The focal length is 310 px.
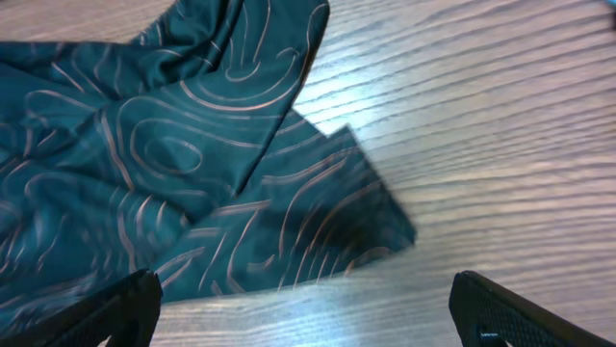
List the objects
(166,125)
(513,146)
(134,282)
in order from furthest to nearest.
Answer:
(166,125), (513,146), (134,282)

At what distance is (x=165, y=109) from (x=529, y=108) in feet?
0.860

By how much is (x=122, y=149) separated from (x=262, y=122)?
113mm

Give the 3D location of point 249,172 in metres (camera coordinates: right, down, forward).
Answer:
(-0.042, 0.000, 0.239)

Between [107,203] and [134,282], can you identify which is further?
[107,203]

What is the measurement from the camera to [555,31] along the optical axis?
0.684 ft

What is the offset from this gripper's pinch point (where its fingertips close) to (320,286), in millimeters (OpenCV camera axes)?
(12, 52, 143)

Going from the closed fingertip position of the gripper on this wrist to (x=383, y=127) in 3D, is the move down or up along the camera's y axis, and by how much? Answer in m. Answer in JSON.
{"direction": "up", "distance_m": 0.067}

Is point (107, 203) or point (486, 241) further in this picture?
point (107, 203)

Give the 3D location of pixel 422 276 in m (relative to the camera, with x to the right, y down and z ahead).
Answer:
(0.086, 0.076, 0.228)

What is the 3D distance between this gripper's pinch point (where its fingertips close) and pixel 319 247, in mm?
144

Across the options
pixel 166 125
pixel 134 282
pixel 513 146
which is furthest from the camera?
pixel 166 125

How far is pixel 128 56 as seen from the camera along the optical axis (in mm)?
239

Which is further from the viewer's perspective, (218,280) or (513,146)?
(218,280)

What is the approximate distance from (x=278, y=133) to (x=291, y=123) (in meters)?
0.012

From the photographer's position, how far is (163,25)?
237 mm

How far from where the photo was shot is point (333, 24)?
0.226 m

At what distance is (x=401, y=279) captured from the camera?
230 mm

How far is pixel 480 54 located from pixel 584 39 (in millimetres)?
65

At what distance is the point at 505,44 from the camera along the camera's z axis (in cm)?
21.3

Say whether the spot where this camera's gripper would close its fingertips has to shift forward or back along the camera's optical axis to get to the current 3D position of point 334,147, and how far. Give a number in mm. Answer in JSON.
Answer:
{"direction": "forward", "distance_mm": 136}

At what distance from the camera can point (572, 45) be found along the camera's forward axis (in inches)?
8.17

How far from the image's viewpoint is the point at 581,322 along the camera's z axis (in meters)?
0.216

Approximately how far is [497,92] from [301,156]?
14.4cm

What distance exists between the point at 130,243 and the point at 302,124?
0.559 feet

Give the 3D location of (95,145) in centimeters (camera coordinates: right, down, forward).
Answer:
(-16.7, -2.2, 24.8)

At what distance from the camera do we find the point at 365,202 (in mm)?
230
